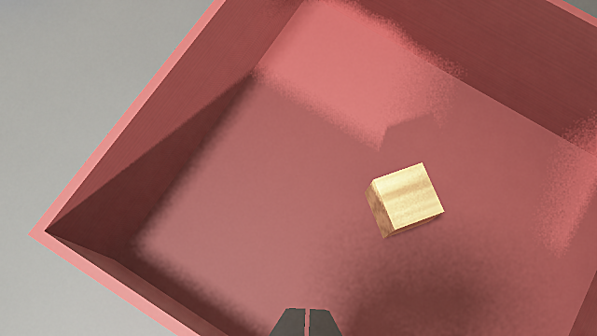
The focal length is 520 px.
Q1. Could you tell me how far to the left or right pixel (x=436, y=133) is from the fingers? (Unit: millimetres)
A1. 66 millimetres right

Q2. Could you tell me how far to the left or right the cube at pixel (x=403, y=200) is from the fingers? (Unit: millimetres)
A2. 43 millimetres right

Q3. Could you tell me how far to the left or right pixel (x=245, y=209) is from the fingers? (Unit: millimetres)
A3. 35 millimetres left

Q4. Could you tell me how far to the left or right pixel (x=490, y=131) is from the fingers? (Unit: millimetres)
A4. 97 millimetres right

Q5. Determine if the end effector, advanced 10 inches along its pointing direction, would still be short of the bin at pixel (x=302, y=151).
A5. no

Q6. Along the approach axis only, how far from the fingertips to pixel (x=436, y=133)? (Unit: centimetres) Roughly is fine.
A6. 16 centimetres

